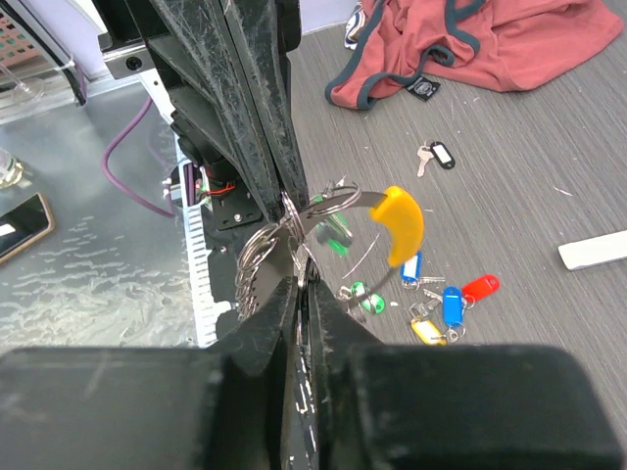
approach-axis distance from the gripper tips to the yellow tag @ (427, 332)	12.3cm
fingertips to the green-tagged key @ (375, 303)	34.2cm
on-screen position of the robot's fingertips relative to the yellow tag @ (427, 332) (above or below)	above
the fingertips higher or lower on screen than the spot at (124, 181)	lower
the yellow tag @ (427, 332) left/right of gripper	right
